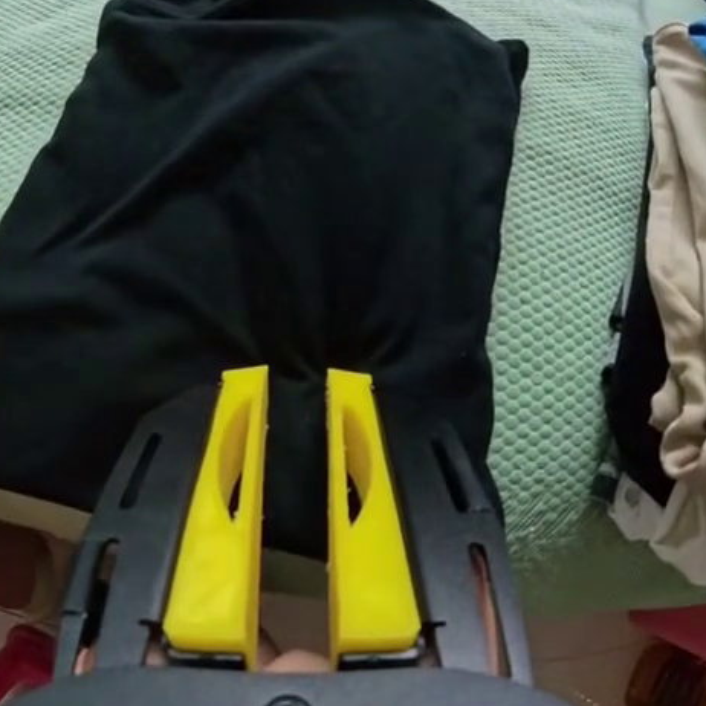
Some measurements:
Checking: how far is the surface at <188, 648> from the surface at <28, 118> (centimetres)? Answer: My estimate is 30.1cm.
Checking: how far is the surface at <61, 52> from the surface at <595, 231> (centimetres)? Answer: My estimate is 36.5cm.
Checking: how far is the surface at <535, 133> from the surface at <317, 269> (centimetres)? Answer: My estimate is 17.7cm.
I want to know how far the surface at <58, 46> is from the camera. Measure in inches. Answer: 8.3in, roughly.
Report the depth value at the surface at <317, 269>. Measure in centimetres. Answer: The camera is 17.3cm from the surface at <317, 269>.
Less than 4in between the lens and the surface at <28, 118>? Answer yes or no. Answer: No.
